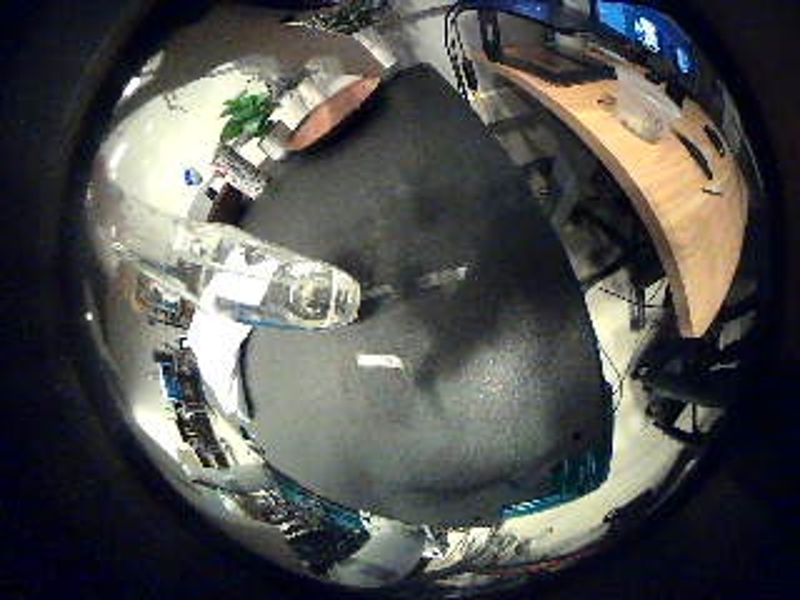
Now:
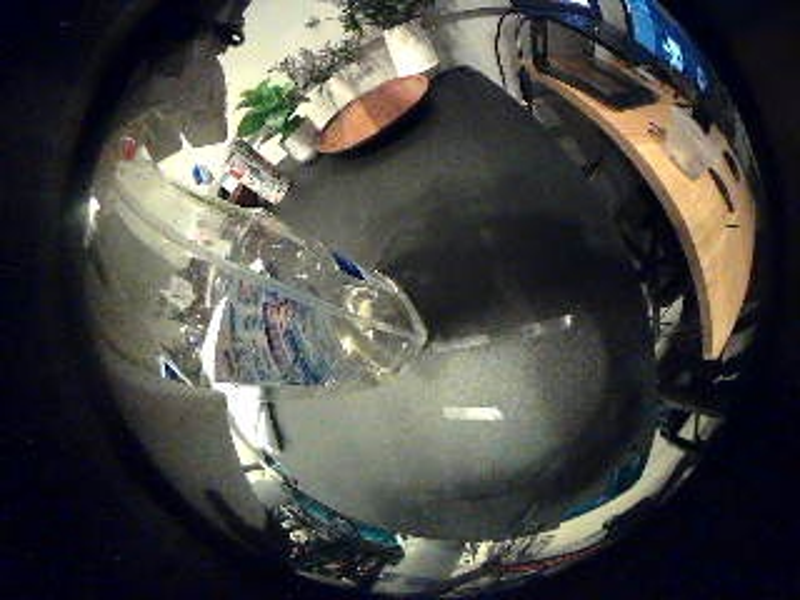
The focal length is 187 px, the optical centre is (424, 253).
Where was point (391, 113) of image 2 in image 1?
[348, 113]
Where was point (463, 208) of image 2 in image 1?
[393, 186]
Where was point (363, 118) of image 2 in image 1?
[325, 118]
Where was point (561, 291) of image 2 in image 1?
[468, 248]
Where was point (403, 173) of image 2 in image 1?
[353, 163]
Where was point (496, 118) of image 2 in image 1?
[436, 107]
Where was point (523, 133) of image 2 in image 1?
[456, 117]
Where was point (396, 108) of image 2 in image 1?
[353, 108]
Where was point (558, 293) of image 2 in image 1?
[465, 250]
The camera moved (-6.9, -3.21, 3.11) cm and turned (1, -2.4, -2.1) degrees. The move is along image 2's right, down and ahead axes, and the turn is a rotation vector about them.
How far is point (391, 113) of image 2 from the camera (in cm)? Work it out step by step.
Same point in image 1: (348, 113)
Lens distortion: too large to triangulate
Depth by eye: about 27.6 cm
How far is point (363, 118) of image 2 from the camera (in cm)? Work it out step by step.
Same point in image 1: (325, 118)
Lens distortion: too large to triangulate
Depth by eye: about 30.5 cm
